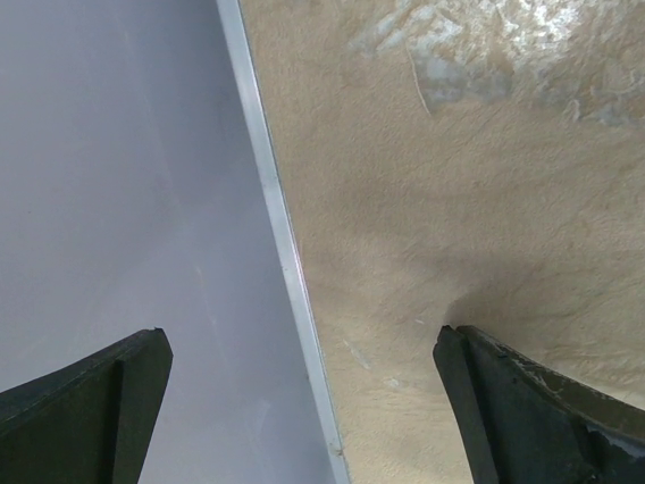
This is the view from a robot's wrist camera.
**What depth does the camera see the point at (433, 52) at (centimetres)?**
I'd say 11.8 centimetres.

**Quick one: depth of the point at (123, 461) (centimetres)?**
The camera is 11.5 centimetres from the point at (123, 461).

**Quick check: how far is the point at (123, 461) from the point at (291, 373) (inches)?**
Straight line: 4.0 inches.

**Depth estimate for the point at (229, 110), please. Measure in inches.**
Around 6.3 inches.

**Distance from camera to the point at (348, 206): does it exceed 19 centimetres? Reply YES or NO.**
NO

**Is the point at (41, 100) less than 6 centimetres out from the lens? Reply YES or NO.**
NO

